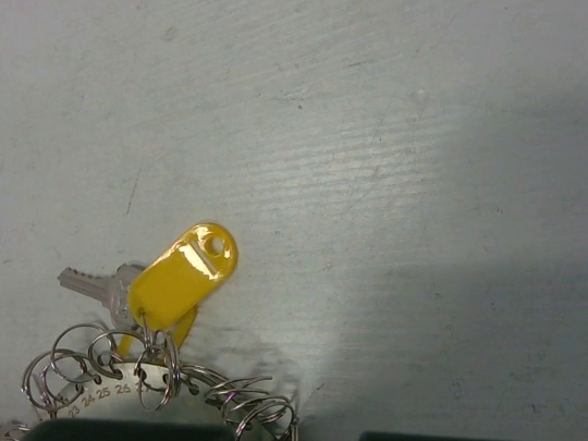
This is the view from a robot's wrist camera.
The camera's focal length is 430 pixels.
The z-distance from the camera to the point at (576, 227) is 10.2 centimeters.
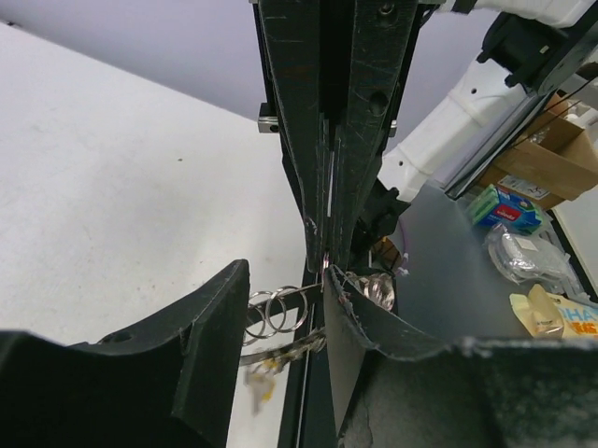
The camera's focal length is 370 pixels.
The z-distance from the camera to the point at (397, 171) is 50.4 centimeters.
